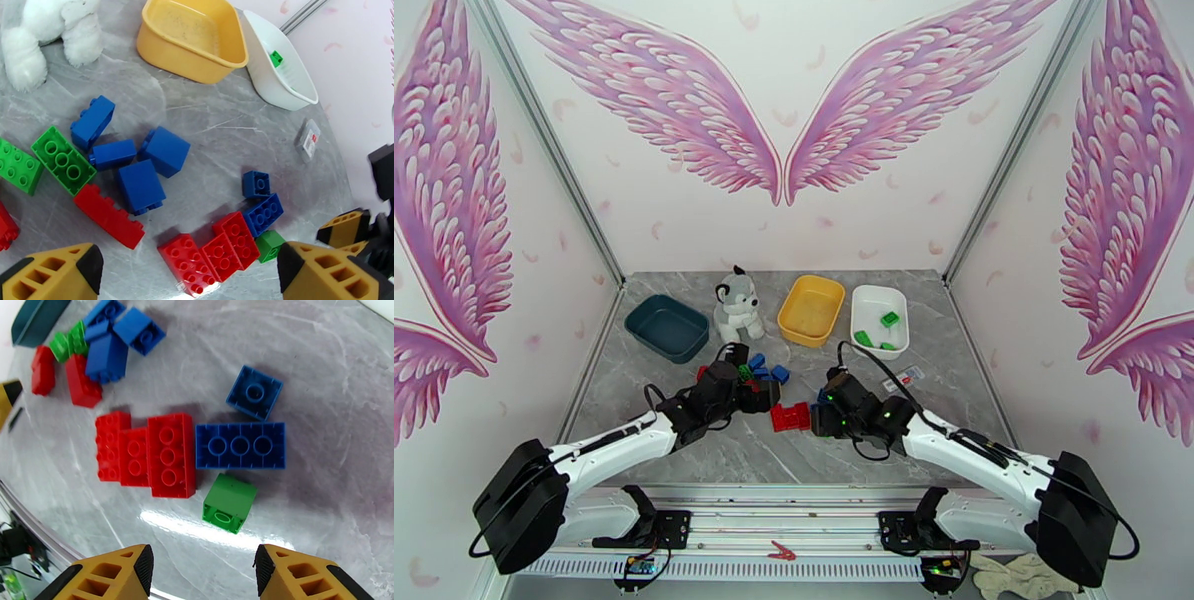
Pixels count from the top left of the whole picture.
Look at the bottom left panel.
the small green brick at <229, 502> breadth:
0.031 meters
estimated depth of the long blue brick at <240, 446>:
0.145 meters
